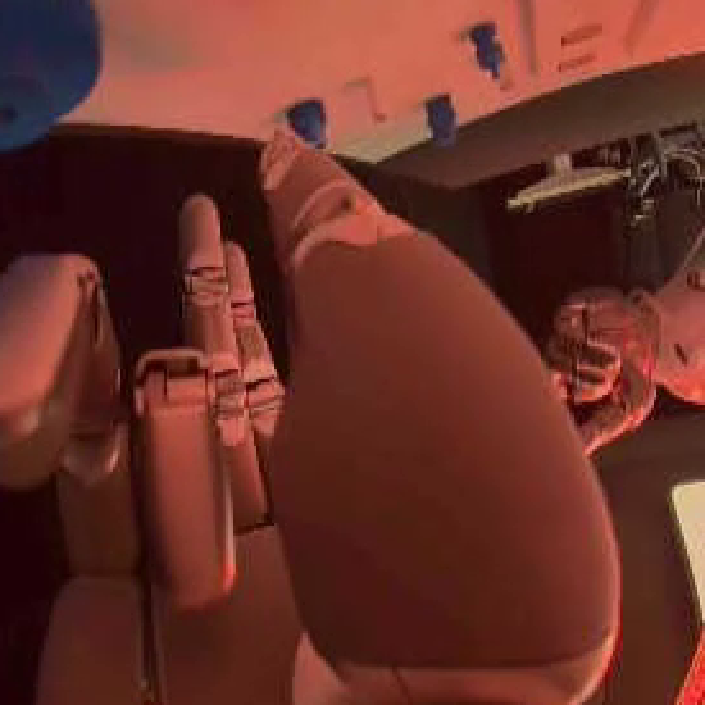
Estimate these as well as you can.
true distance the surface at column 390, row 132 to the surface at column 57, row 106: 9.4 in
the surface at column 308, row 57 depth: 5.2 in
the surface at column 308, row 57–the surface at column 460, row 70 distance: 3.9 in
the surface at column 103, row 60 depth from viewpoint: 3.3 in
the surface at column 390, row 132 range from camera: 10.0 in
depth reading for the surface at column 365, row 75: 6.3 in
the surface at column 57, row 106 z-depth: 2.6 in
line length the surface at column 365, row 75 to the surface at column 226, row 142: 3.6 in
